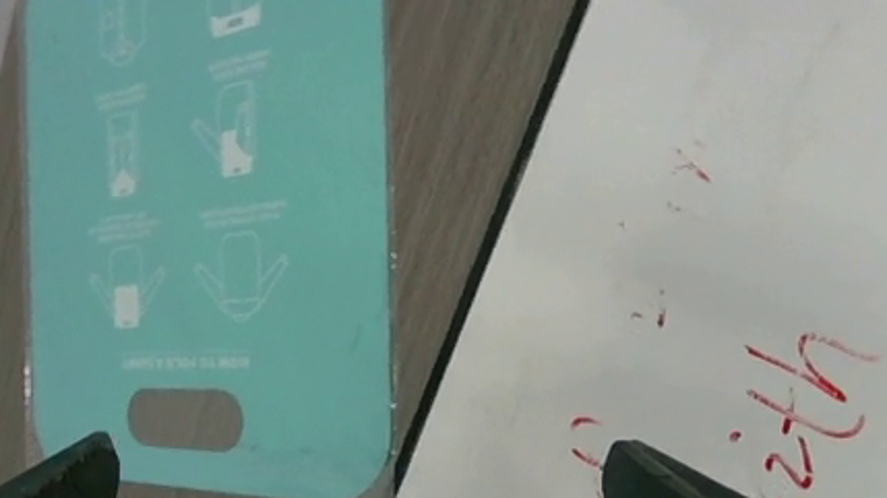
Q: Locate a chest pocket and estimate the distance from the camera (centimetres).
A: Not in this picture.
Q: Sideways adjustment for the whiteboard at (799,162)? I need it in centimetres.
A: 13.9 to the right
